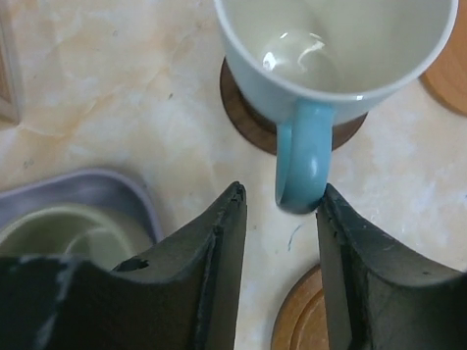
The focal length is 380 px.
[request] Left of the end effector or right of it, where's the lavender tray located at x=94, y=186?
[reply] From what I can see, left.
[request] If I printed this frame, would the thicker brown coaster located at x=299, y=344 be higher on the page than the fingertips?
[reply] No.
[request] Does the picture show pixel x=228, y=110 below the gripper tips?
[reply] No.
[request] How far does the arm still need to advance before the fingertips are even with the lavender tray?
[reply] Roughly 3.4 centimeters.
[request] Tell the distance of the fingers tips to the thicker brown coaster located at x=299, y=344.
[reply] Around 10.0 centimeters, I'd say.
